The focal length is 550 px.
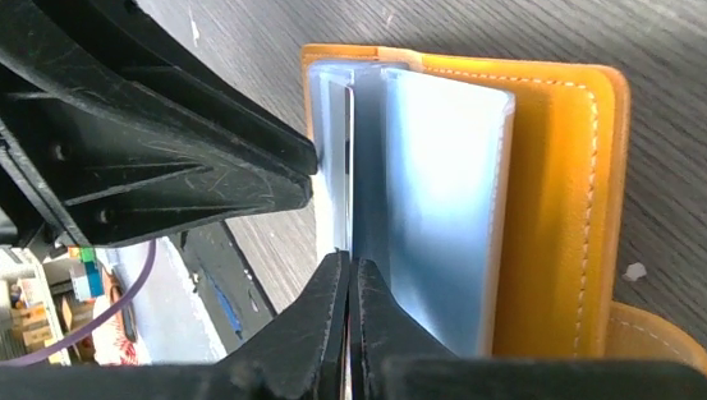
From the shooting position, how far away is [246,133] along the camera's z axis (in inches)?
7.51

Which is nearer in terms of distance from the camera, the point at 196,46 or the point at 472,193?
the point at 472,193

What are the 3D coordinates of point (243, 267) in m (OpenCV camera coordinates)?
(-0.069, 0.042, 0.347)

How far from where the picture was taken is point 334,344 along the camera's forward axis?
8.6 cm

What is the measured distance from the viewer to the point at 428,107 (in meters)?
0.131

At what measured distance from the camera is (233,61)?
285 millimetres

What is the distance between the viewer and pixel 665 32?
105mm

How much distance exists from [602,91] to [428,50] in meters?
0.067

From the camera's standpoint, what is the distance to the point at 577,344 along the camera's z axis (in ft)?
0.374

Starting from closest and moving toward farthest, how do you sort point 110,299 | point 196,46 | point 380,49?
1. point 380,49
2. point 196,46
3. point 110,299

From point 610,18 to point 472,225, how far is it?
5.2 centimetres

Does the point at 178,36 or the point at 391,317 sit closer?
the point at 391,317

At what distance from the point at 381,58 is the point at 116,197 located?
10.5cm

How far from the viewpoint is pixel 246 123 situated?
0.625ft

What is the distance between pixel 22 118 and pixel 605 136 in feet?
0.516

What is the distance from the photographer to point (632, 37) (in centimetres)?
11.1

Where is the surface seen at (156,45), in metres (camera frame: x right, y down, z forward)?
(-0.065, -0.051, 0.183)

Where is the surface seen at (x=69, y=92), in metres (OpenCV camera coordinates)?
(-0.079, -0.030, 0.155)

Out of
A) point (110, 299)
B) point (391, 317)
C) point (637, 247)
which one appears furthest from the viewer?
point (110, 299)

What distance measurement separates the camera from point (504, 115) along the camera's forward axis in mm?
110

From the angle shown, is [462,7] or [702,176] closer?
[702,176]

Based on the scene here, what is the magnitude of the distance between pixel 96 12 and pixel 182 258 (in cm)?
31.5

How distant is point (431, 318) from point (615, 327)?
0.139ft
